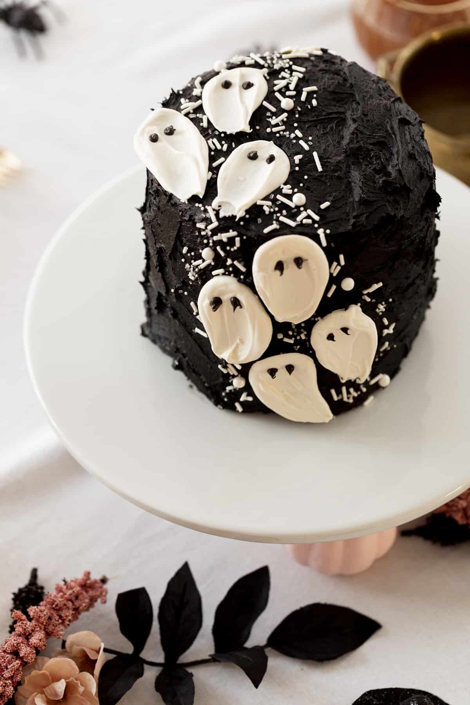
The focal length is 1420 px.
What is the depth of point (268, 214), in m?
0.701
